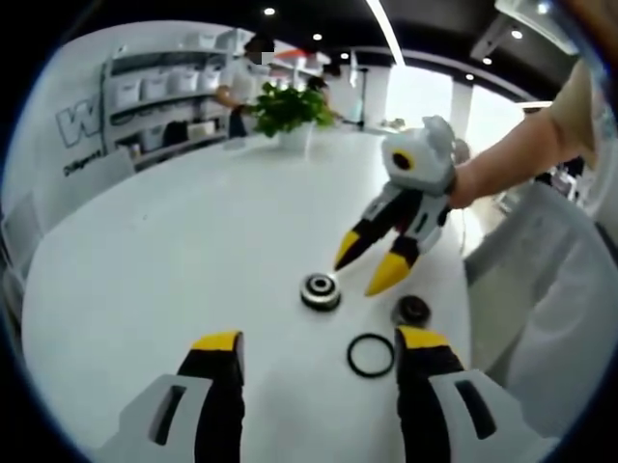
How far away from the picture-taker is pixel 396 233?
321 millimetres

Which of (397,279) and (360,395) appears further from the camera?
(397,279)

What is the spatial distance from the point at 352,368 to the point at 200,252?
24.5cm

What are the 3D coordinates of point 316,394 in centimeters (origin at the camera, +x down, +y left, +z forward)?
(12.6, -0.1, 12.9)

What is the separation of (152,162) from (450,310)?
8.555 ft

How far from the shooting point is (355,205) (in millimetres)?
397

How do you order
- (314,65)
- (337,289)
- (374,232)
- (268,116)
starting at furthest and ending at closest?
(314,65), (268,116), (374,232), (337,289)

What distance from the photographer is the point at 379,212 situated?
9.03 inches

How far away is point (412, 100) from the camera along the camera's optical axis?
12.191ft

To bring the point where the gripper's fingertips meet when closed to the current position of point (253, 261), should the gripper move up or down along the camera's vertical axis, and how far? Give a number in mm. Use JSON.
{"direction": "up", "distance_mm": 27}

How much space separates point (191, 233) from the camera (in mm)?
297

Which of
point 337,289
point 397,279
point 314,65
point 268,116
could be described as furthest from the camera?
point 314,65

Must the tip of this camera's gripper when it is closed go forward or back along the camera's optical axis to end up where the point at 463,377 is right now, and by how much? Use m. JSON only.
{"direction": "back", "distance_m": 0.068}

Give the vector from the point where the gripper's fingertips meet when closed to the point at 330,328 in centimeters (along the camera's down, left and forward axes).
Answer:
(2.9, -1.1, 6.7)

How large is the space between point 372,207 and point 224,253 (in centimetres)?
20.4

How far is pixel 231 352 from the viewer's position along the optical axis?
8.1 centimetres

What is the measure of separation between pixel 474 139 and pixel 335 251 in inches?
209.60

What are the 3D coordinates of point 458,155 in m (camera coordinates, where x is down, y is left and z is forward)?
(-0.383, -0.672, 0.741)

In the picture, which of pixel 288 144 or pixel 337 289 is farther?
pixel 288 144

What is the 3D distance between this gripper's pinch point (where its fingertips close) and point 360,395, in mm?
79

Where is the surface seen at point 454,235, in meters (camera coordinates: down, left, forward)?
(-0.002, -0.264, 0.327)

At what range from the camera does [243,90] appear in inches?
44.16

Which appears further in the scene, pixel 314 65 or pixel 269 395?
pixel 314 65

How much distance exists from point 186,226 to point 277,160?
0.436 meters

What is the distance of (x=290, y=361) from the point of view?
0.502ft

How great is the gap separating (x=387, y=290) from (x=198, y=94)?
2324 mm

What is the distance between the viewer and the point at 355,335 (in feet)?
0.581
